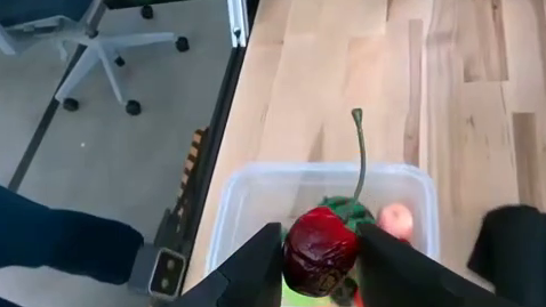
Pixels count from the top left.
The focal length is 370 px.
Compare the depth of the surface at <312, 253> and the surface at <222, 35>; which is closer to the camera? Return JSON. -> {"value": "surface at <312, 253>"}
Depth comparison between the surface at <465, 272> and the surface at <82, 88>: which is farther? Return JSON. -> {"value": "surface at <82, 88>"}
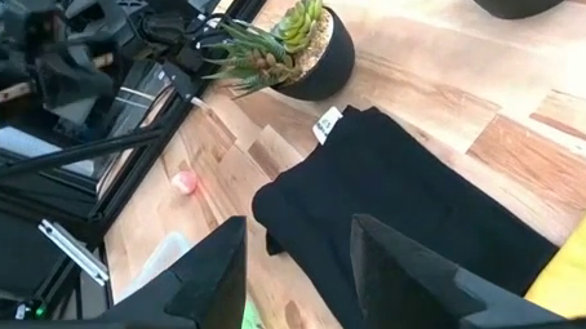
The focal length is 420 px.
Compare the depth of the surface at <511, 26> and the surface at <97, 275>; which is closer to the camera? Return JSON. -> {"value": "surface at <511, 26>"}
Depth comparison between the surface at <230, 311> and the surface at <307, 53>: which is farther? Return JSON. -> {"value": "surface at <307, 53>"}
